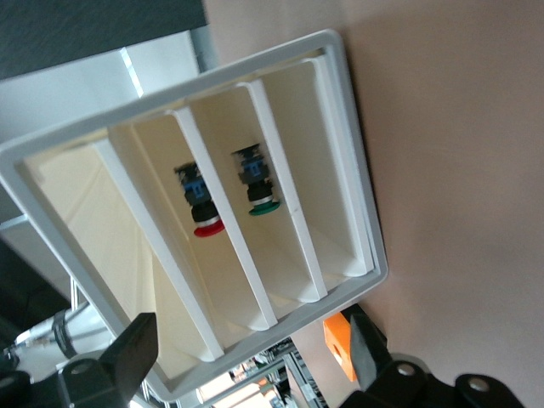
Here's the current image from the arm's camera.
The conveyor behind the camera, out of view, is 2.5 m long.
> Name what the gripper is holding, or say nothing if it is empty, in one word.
nothing
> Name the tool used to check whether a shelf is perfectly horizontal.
a spirit level
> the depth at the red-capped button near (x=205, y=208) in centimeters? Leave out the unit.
34.5
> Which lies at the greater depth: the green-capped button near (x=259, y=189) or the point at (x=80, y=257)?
green-capped button near (x=259, y=189)
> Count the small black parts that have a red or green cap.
two
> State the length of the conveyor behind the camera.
2.5 m
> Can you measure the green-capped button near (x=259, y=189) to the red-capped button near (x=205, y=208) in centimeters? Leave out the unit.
6.8
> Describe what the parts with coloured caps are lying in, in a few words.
a pale tray with dividers
